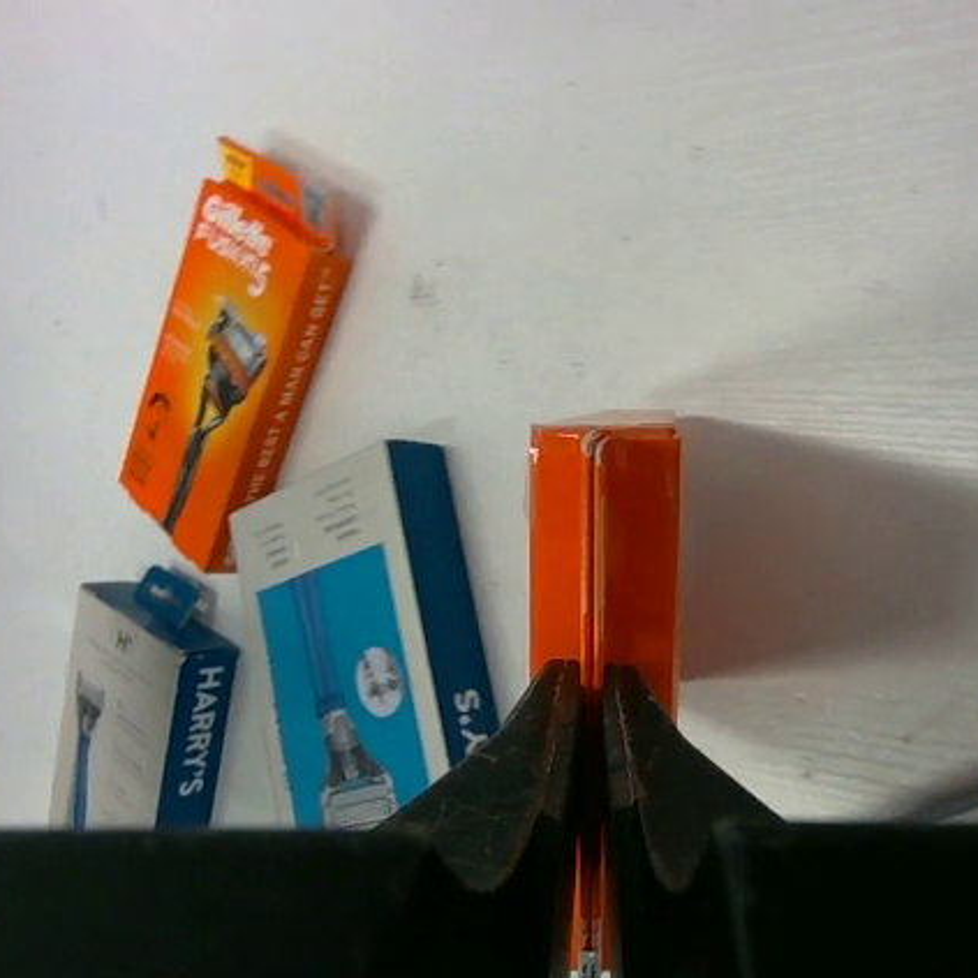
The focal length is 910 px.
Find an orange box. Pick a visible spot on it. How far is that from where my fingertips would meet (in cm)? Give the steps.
Where the fingertips would meet: pixel (576, 666), depth: about 14.9 cm
Orange box: pixel (262, 276), depth: about 43.3 cm
Forward = object depth - fingertip depth = 43.3 - 14.9 = 28.4 cm
Right of the fingertips: about -15.6 cm
Down from the fingertips: about -15.0 cm
Distance = sqrt(forward^2 + right^2 + down^2) = sqrt(28.4^2 + (-15.6)^2 + (-15.0)^2) = 35.7 cm
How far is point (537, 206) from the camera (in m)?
0.365
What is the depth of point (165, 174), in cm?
52.2
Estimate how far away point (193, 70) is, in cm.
50.3
